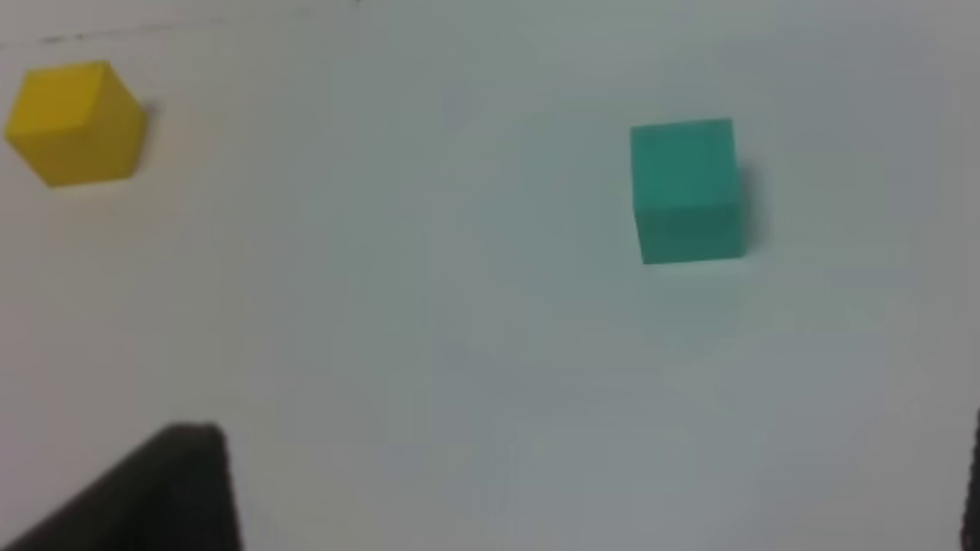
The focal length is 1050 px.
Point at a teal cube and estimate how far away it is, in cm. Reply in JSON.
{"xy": [688, 202], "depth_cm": 38.8}
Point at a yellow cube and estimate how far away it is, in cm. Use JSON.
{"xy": [75, 125], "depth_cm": 46.1}
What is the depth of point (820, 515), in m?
0.35
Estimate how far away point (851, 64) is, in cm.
47.0
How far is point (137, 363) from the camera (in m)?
0.42
